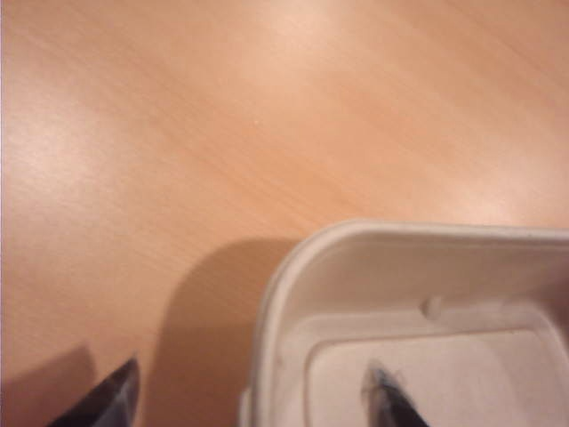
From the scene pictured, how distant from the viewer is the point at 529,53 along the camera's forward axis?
0.300 metres

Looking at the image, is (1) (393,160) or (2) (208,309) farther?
(1) (393,160)

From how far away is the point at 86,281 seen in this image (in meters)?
0.149

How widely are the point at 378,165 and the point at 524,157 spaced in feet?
0.355

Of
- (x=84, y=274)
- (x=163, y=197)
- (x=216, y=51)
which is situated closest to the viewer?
(x=84, y=274)

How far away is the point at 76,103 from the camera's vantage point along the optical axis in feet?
0.573

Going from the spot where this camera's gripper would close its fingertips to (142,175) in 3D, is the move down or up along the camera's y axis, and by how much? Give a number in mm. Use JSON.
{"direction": "up", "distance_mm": 54}

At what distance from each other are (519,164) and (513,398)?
13.7cm

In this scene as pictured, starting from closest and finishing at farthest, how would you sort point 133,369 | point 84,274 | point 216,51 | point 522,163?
point 133,369 < point 84,274 < point 216,51 < point 522,163

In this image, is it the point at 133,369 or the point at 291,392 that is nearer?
the point at 133,369

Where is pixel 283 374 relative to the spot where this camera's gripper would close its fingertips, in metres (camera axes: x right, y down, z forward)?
(0.006, 0.023, 0.061)

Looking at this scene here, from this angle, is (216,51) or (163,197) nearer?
(163,197)

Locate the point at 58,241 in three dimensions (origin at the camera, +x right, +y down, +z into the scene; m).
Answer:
(-0.087, 0.010, 0.152)

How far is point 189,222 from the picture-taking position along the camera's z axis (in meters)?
0.170

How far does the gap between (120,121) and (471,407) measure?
198mm

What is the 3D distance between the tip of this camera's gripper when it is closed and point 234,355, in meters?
0.064

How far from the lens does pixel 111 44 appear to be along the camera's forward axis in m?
0.191

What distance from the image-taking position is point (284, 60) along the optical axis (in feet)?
0.728

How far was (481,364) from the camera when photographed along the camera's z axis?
187 millimetres

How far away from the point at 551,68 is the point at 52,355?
35.6 cm

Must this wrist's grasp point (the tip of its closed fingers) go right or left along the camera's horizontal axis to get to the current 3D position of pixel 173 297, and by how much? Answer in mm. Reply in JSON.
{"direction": "left", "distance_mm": 37}

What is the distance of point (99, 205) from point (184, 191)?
34mm

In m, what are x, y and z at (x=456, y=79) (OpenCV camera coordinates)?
(0.106, -0.087, 0.262)

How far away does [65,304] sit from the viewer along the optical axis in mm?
144

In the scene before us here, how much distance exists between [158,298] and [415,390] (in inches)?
4.45

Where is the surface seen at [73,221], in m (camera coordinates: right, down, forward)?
(-0.084, 0.003, 0.156)

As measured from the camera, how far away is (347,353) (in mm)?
168
